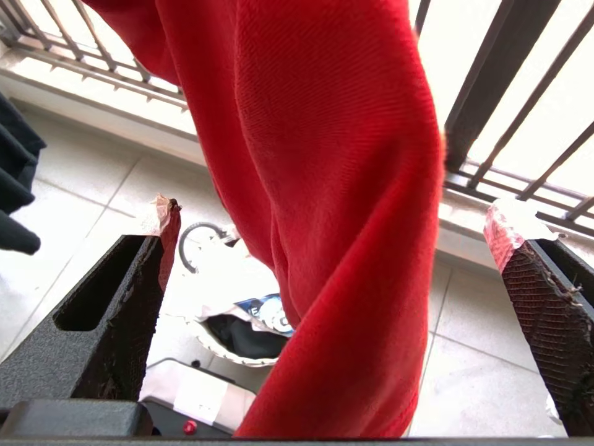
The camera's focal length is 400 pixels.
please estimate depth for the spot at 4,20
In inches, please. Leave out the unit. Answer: 53.5
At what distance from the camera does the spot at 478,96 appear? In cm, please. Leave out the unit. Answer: 84.1
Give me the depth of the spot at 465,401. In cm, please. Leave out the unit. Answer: 114.0
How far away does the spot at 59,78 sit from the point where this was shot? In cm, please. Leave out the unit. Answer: 136.9
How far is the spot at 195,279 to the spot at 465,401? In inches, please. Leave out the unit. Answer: 32.9
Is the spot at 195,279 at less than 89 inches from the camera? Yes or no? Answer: Yes
